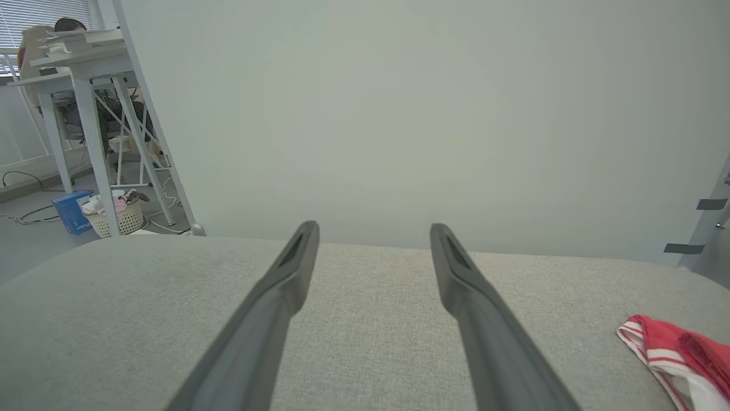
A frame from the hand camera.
From the camera's viewpoint, the closer of the spot at pixel column 506, row 285 and the spot at pixel column 557, row 118 is the spot at pixel column 506, row 285.
The spot at pixel column 594, row 386 sits 21.7 cm from the camera.
The spot at pixel column 109, row 139 is at a depth of 220.9 cm.
In camera coordinates, the spot at pixel column 223, row 112 has a depth of 65.7 cm.
The depth of the spot at pixel column 601, row 279 is 34.4 cm.
The distance between the lens and the spot at pixel column 445, row 198 is 58.5 cm.
Going straight from the spot at pixel column 601, row 279 to the spot at pixel column 557, row 118 covers 27.4 cm.
